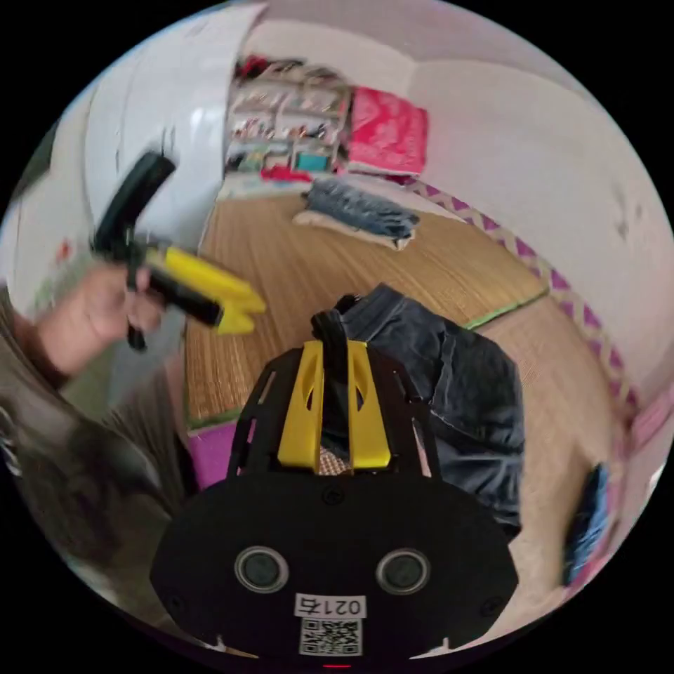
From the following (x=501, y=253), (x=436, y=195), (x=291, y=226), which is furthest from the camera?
(x=436, y=195)

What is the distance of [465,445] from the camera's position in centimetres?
32.7

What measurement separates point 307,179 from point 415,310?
1.91m

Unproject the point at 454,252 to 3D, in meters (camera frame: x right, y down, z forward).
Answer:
(0.694, -0.564, 1.003)

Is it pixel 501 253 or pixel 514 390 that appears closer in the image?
pixel 514 390

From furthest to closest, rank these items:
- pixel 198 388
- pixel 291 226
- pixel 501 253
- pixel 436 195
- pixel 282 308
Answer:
pixel 436 195
pixel 501 253
pixel 291 226
pixel 282 308
pixel 198 388

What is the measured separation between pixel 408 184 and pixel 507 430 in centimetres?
335.9

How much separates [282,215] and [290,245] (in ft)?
1.14

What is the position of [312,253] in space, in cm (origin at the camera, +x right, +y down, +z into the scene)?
(-9.2, -32.2, 64.6)

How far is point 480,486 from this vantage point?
0.28 meters

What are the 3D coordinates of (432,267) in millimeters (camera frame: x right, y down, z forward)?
(411, -348, 786)

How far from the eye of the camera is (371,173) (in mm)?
2125

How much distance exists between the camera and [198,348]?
0.36 metres

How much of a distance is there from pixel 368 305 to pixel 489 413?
38.4cm

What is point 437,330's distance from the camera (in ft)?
1.54

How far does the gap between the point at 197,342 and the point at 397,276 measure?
640 mm

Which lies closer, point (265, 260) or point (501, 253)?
point (265, 260)

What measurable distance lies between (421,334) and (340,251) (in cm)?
44.2

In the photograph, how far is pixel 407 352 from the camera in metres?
0.41

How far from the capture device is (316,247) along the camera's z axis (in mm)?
675

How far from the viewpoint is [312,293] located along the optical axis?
522 millimetres

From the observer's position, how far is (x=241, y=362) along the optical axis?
36.8 cm
